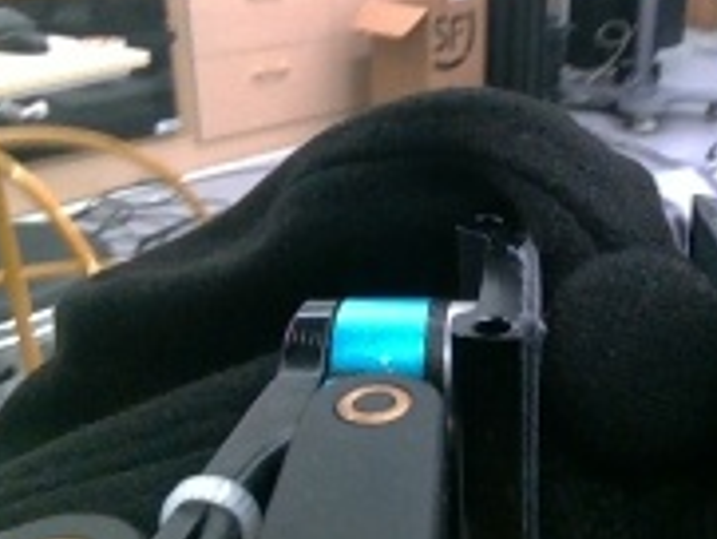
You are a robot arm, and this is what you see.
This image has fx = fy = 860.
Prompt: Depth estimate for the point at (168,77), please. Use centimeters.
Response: 283.3 cm

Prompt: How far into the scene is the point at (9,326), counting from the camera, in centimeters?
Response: 109.5 cm

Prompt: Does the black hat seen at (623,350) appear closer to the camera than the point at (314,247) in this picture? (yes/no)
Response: yes

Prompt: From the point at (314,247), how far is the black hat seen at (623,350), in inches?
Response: 1.8 in

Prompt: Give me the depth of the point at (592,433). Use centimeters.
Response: 8.3 cm

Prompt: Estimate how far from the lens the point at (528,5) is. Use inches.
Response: 54.0 in

